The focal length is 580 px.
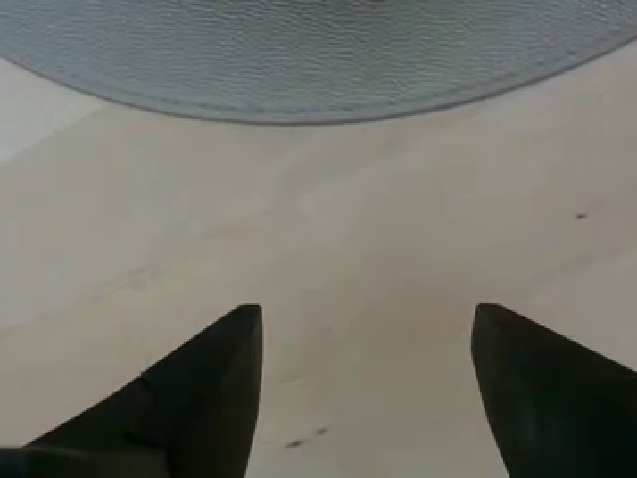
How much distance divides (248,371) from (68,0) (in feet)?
0.409

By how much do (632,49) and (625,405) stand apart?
119 mm

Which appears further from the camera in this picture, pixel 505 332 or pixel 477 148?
pixel 477 148

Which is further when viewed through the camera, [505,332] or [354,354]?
[354,354]

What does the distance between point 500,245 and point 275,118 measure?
0.068 meters

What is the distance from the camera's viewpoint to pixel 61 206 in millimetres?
156

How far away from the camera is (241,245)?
6.06 inches

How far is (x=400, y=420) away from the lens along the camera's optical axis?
0.492 ft

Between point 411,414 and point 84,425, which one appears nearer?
point 84,425

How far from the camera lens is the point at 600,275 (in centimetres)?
15.0

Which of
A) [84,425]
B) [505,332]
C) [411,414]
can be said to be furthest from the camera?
[411,414]

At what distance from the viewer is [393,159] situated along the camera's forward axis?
0.504 feet

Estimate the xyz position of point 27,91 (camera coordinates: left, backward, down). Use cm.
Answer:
(8.1, -15.8, -4.1)

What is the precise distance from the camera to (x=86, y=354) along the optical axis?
0.503 ft

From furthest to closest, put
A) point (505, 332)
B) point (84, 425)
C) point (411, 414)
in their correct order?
point (411, 414) → point (505, 332) → point (84, 425)

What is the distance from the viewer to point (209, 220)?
0.507 feet

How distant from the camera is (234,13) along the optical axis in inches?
6.17

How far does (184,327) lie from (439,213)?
0.074 meters

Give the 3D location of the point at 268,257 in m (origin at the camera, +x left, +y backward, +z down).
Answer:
(0.013, -0.154, 0.005)

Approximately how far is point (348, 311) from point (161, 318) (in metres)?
0.050

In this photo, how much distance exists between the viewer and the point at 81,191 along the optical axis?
0.156 metres

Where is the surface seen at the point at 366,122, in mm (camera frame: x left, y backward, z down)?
(-13, -154, -31)

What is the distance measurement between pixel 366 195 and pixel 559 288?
55mm
